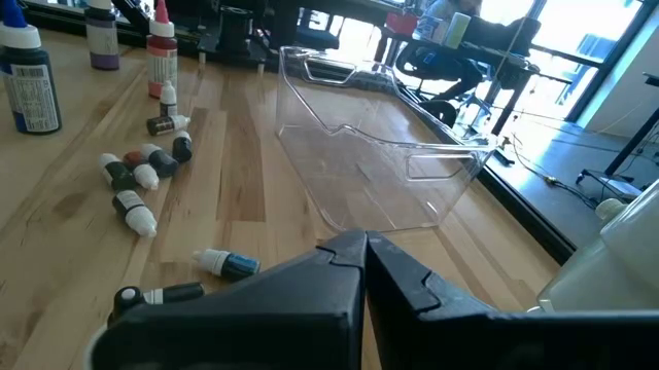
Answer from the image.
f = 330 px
Q1. If a portrait-mode effect kept the foreground crisp and blurred the background, which of the red-capped bottle at 161,40 or the blue-tipped bottle at 24,57 would end up sharper?
A1. the blue-tipped bottle

Q2. If you trim the photo inward from its left edge, which gets cut off first, the blue-tipped bottle at 24,57 or the red-capped bottle at 161,40?
A2. the blue-tipped bottle

Q3. Pick the item nearer the photo's right edge: the red-capped bottle at 161,40 or the blue-tipped bottle at 24,57?
A3. the red-capped bottle

